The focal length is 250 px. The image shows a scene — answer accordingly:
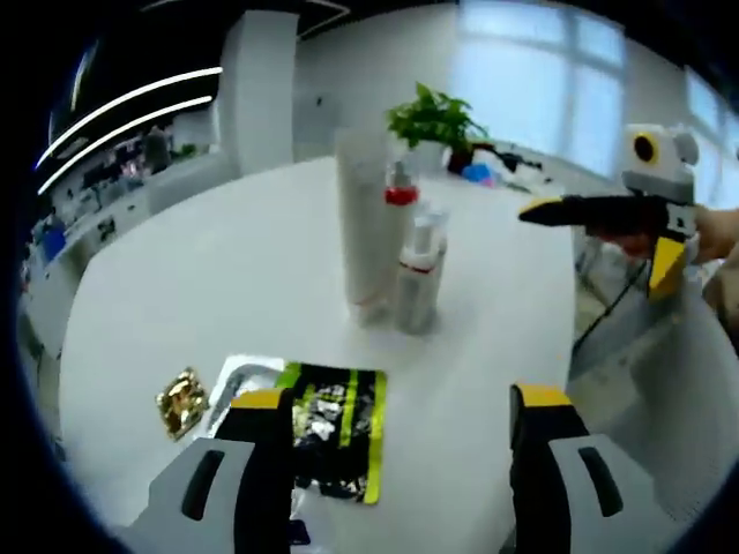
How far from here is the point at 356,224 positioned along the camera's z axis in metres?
0.183

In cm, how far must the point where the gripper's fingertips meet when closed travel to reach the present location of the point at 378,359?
10.1

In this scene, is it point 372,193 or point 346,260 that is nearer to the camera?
point 372,193

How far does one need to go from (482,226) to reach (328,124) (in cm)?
290.9

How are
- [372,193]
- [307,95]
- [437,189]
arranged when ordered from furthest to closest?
[307,95], [437,189], [372,193]

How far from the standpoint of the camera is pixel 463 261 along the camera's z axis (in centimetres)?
37.3

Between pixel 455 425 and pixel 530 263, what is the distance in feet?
1.058

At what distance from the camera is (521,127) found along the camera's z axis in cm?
157.9

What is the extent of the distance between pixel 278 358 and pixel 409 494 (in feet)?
0.550

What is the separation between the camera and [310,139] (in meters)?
2.740

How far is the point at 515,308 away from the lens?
289mm

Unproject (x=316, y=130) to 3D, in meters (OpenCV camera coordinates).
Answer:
(-0.990, -1.986, 2.624)

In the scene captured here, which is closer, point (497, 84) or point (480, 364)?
point (480, 364)

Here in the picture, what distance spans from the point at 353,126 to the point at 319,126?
57.8 cm

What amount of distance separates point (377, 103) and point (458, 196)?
2.238 meters

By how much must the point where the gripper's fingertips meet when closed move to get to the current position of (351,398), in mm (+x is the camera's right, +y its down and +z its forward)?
(-32, 45, 61)

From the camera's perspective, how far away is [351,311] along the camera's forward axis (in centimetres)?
25.2

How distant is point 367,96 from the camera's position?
6.860 feet

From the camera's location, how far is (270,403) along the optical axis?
82 millimetres

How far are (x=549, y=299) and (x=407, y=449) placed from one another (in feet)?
0.935

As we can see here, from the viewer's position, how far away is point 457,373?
0.214m

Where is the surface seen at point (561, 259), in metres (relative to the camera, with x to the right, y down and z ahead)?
(0.341, -0.050, 0.409)

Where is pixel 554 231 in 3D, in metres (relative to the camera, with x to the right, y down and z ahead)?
(0.419, -0.136, 0.525)

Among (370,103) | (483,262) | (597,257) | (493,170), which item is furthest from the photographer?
(370,103)

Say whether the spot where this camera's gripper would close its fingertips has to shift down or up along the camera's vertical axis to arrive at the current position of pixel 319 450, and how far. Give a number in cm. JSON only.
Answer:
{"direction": "down", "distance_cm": 7.3}

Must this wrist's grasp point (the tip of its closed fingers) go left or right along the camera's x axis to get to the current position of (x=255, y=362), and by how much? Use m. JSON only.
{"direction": "left", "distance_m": 0.131}

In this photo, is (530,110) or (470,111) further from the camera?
(470,111)
